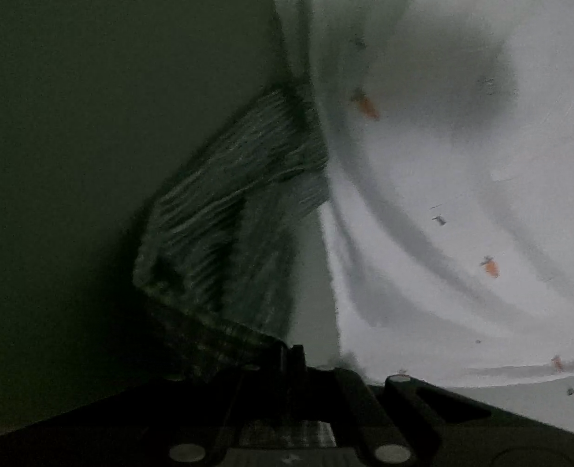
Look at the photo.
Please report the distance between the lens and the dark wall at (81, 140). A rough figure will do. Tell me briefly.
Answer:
About 20 centimeters from the camera.
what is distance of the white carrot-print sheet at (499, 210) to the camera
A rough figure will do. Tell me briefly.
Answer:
62 centimeters or so.
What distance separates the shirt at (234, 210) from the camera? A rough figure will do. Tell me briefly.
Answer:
Maybe 37 centimeters.
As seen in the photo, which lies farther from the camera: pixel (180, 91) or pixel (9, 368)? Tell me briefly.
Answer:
Pixel (180, 91) lies farther out.
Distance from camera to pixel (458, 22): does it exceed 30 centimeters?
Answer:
yes
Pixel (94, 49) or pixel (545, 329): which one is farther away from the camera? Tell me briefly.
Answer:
Pixel (545, 329), by depth.
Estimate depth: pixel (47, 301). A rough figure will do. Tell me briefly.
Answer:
It's roughly 17 centimeters from the lens.
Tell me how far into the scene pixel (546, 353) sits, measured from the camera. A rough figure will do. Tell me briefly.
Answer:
86 centimeters or so.
